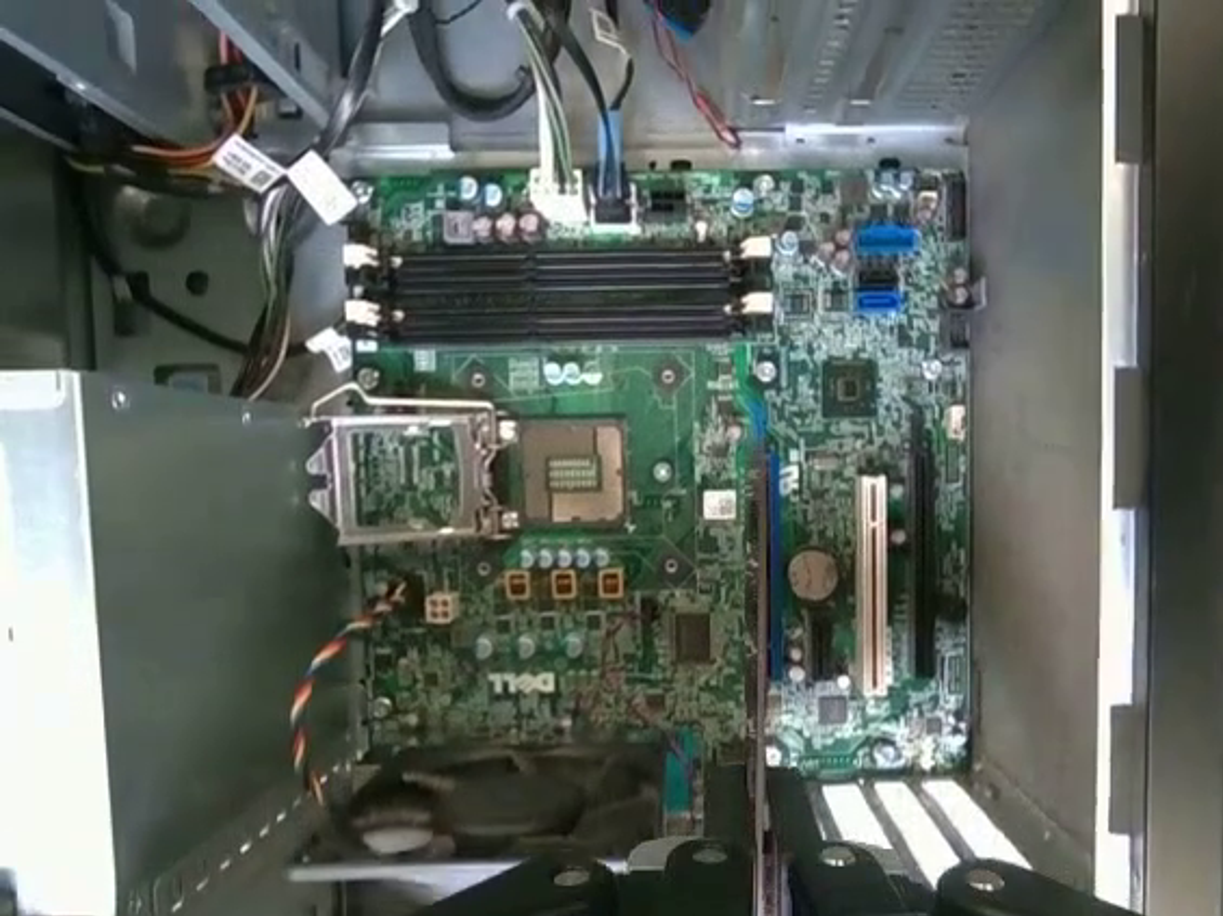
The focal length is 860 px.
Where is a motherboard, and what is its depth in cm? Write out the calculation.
Location: (689, 525)
Edges: (663, 172), (668, 741)
Size in the image = √((668 − 663)² + (741 − 172)²) = 569 px
Real size ≈ 22.7 cm
Distance = focal length × real size / size in the image = 860 × 22.7 / 569 = 34.3 cm
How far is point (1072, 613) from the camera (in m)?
0.251
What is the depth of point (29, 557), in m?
0.198
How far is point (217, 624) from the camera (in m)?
0.250
